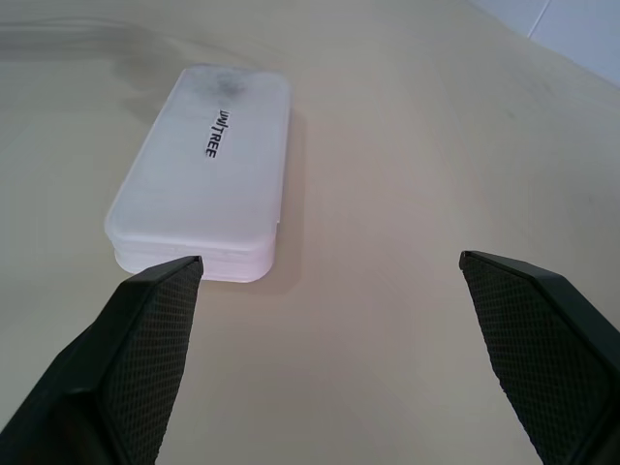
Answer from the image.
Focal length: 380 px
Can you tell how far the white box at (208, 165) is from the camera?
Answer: approx. 19.8 centimetres
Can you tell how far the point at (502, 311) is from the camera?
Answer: approx. 8.3 centimetres
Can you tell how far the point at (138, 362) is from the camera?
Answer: approx. 6.4 centimetres
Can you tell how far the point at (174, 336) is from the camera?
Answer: approx. 8.2 centimetres
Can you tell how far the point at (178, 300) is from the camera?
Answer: approx. 8.4 centimetres
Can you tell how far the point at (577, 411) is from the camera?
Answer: approx. 6.1 centimetres
